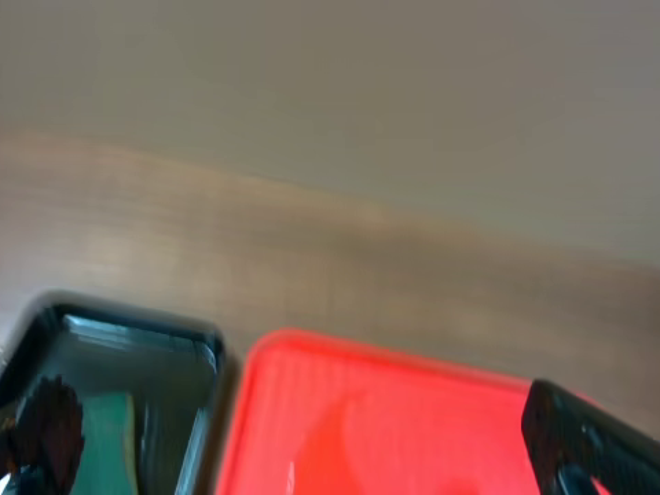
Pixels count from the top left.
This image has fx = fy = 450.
Euclidean distance to the red tray at pixel [366, 420] from fingertips: 385 millimetres
distance, fingertips to the black tray at pixel [146, 352]: 391 millimetres
